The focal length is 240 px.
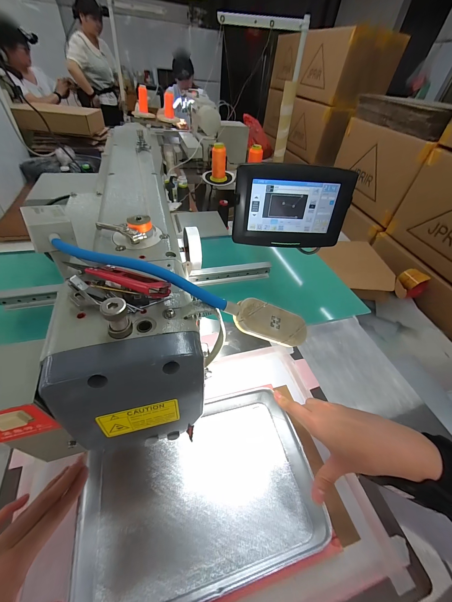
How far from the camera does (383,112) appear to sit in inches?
45.16

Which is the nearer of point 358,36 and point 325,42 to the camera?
point 358,36

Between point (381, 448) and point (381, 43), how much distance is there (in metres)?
2.209

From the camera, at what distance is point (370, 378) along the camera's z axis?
1.473 feet

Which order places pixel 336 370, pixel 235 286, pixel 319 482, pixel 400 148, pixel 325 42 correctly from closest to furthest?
pixel 319 482 → pixel 336 370 → pixel 235 286 → pixel 400 148 → pixel 325 42

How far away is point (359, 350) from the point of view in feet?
1.628

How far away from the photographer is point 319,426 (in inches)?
10.80

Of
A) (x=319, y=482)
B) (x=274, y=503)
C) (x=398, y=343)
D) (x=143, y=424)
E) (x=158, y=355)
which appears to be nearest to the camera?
(x=158, y=355)

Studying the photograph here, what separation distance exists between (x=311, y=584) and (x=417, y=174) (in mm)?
1334

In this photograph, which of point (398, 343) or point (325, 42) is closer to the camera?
point (398, 343)

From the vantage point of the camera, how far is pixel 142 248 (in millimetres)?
257

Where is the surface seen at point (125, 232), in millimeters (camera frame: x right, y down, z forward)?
(-106, -72, 252)

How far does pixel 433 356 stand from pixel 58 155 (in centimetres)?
178.8

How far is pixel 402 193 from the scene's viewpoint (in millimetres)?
1085

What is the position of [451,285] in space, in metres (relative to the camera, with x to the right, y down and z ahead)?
(0.838, -0.056, 0.892)

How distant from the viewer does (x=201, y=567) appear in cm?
26.6

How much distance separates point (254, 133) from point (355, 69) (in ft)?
2.258

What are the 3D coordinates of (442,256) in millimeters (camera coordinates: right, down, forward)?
(841, -171, 933)

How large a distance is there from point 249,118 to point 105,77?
1.306 meters

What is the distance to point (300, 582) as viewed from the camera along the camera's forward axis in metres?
0.263

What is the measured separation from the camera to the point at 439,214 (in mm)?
943

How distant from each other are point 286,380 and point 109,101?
9.143 feet

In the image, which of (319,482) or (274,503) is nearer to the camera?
(319,482)
